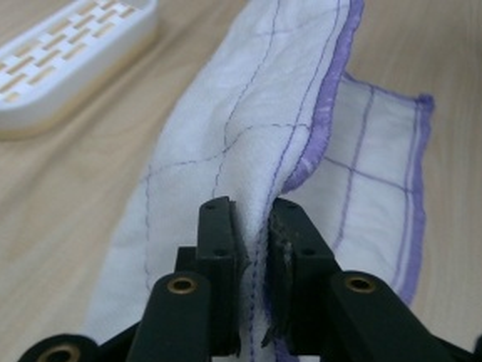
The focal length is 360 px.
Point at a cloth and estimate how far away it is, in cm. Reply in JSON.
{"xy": [271, 98], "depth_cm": 13.9}
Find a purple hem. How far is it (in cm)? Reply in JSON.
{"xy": [322, 129], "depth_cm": 12.1}
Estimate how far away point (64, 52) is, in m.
0.25
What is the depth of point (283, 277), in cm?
8.1
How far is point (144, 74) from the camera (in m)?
0.26
